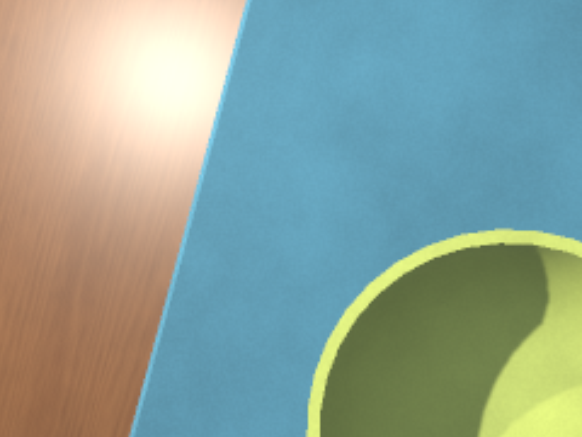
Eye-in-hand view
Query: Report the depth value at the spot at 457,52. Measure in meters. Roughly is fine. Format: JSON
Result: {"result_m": 0.29}
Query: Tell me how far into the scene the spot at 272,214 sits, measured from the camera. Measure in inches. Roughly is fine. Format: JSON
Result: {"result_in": 12}
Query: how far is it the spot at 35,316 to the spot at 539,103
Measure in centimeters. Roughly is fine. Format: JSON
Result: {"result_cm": 95}
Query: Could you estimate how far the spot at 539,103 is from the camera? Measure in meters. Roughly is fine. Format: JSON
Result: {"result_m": 0.28}
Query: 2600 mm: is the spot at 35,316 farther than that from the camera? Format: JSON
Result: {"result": false}
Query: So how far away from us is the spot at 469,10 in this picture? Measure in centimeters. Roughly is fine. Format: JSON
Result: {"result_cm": 28}
